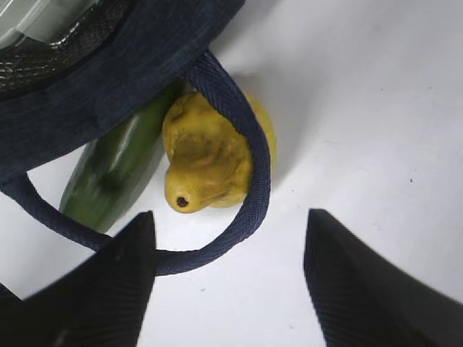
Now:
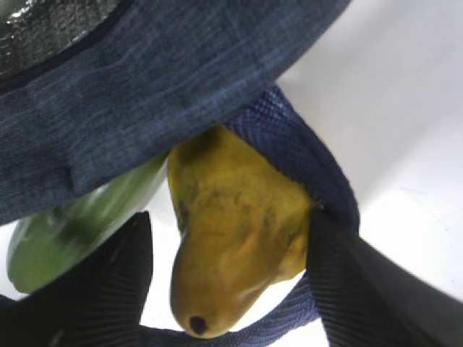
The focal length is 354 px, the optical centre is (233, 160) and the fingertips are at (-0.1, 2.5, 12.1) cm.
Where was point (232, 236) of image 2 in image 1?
[199, 155]
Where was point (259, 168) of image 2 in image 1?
[216, 119]
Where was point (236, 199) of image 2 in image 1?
[202, 137]
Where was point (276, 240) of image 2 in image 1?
[228, 159]
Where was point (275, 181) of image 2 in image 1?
[225, 127]
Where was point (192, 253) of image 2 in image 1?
[176, 163]
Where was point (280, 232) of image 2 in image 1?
[230, 155]
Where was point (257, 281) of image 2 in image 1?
[215, 178]
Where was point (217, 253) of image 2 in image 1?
[190, 162]
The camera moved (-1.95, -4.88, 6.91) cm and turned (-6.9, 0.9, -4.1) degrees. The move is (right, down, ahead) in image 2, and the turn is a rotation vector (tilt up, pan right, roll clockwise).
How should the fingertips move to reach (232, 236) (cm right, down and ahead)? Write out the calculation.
Same point in image 1: (199, 155)
Lens distortion: small
Without the rotation = (199, 155) rotated by (6.9, -0.9, 4.1) degrees = (195, 109)
Parallax in y = 109 - 236 = -127 px
Pixels from centre = 109 - 160 = -51 px
Depth = (focal length · move down - pixels from centre · move ahead) / parallax = (354 · (-4.88) - (-51) · 6.91) / (-127) = (-1727.52 - (-352.41)) / (-127) = -1375.11 / (-127) = 10.8 cm
Right of the camera = (x - centre x) · depth / focal length = (232 - 233) · 10.8 / 354 = 0.0 cm
Down from the camera = (y - centre y) · depth / focal length = (236 - 160) · 10.8 / 354 = 2.3 cm
From the fingertips = (right, down, depth) - fingertips = (0.0, 2.3, 10.8) - (-0.1, 2.5, 12.1) = (0.1, -0.2, -1.3) cm
Between the fingers? yes
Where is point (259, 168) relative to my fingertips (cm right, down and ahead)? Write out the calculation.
Same point in image 1: (216, 119)
Lens distortion: small
Without the rotation = (216, 119) rotated by (6.9, -0.9, 4.1) degrees = (215, 74)
Parallax in y = 74 - 168 = -94 px
Pixels from centre = 74 - 160 = -86 px
Depth = (focal length · move down - pixels from centre · move ahead) / parallax = (354 · (-4.88) - (-86) · 6.91) / (-94) = (-1727.52 - (-594.26)) / (-94) = -1133.26 / (-94) = 12.1 cm
Right of the camera = (x - centre x) · depth / focal length = (259 - 233) · 12.1 / 354 = 0.9 cm
Down from the camera = (y - centre y) · depth / focal length = (168 - 160) · 12.1 / 354 = 0.3 cm
From the fingertips = (right, down, depth) - fingertips = (0.9, 0.3, 12.1) - (-0.1, 2.5, 12.1) = (1.0, -2.2, 0.0) cm
Between the fingers? no
